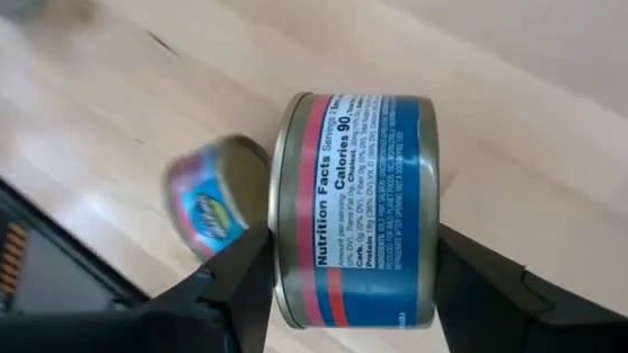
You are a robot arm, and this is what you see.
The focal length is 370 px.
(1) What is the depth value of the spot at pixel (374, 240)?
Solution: About 9.1 cm from the camera.
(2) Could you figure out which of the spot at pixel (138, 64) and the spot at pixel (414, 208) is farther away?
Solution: I'd go with the spot at pixel (138, 64).
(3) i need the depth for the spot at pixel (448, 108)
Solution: It's about 23.6 cm away.
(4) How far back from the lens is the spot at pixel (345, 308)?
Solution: Looks like 9.7 cm.
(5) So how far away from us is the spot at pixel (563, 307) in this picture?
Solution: I'd estimate 6.0 cm.
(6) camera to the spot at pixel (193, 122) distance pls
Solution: Approximately 31.0 cm.
